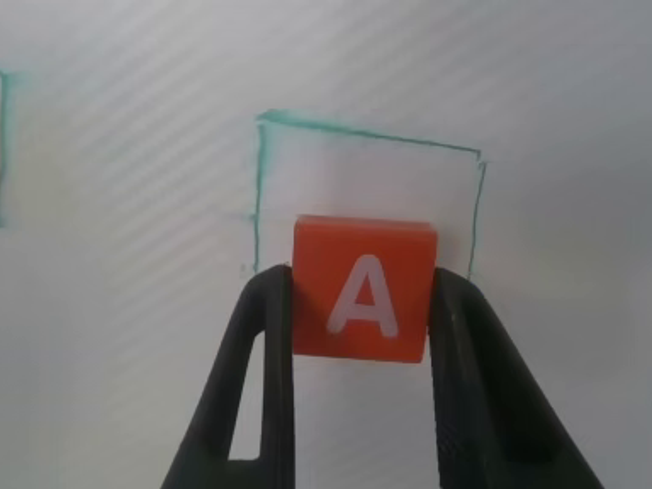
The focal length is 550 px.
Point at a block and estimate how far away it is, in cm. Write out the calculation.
Position in the image: (365, 291)
Edge pixels: (358, 358), (367, 219)
Size in the image = sqrt((367 - 358)**2 + (358 - 219)**2) = 139 px
True size ~ 2.9 cm
Distance = focal length * true size / size in the image = 550 * 2.9 / 139 = 11.5 cm
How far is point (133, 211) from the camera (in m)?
0.147
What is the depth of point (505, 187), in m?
0.139
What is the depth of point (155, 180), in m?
0.144
